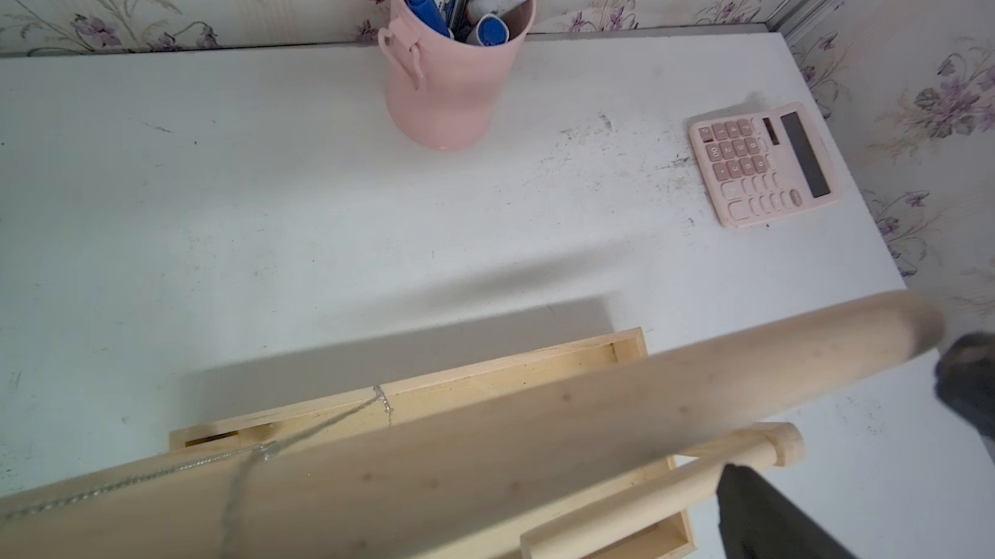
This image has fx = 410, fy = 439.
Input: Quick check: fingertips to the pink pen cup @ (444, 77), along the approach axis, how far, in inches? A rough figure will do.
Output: 9 in forward.
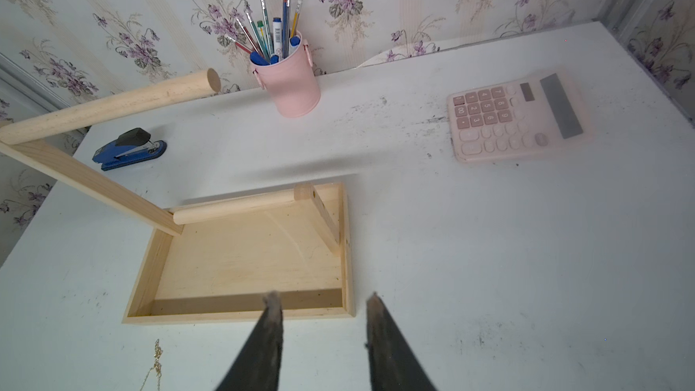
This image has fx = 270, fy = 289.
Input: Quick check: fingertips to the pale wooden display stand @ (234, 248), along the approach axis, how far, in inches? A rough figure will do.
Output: 9 in forward.
